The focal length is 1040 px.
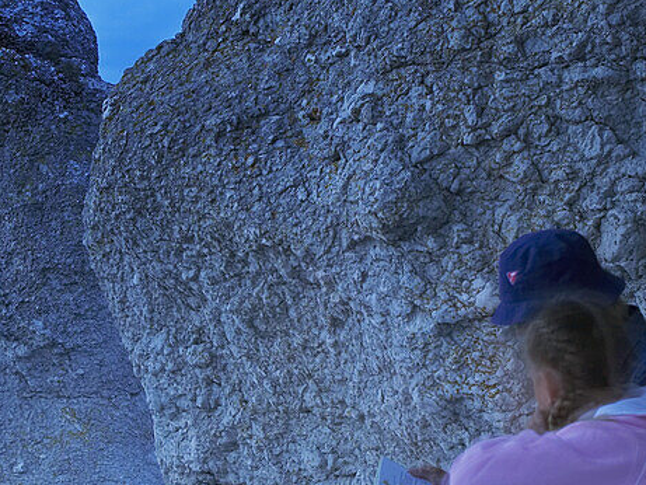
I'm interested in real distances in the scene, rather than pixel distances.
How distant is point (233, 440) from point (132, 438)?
4927 millimetres

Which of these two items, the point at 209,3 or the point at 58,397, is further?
the point at 58,397

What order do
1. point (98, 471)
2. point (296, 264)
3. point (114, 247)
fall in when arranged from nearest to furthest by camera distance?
point (296, 264) → point (114, 247) → point (98, 471)

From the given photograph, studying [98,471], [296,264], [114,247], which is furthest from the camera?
[98,471]

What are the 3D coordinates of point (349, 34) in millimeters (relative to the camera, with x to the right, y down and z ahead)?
(125, -1028, 5262)

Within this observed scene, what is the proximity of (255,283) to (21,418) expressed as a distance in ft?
19.7

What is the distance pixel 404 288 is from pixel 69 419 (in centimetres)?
692

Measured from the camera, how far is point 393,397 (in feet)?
17.0

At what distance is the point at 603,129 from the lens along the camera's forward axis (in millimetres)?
4364

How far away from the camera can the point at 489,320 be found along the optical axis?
15.5 ft

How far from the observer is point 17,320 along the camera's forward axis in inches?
436

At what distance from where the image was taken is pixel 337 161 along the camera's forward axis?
205 inches

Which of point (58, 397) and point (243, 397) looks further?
point (58, 397)

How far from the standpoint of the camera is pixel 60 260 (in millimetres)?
11128

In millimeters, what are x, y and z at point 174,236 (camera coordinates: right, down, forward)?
(-886, -35, 6154)

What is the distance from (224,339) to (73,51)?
21.9 feet

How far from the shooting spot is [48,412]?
1095cm

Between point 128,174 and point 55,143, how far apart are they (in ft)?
18.2

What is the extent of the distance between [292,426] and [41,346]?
5.77 m

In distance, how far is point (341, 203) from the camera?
5135 millimetres

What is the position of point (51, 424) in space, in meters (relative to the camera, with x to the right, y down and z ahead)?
(-2.91, 1.94, 10.89)

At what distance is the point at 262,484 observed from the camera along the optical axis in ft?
20.3

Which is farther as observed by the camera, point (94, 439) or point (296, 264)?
point (94, 439)
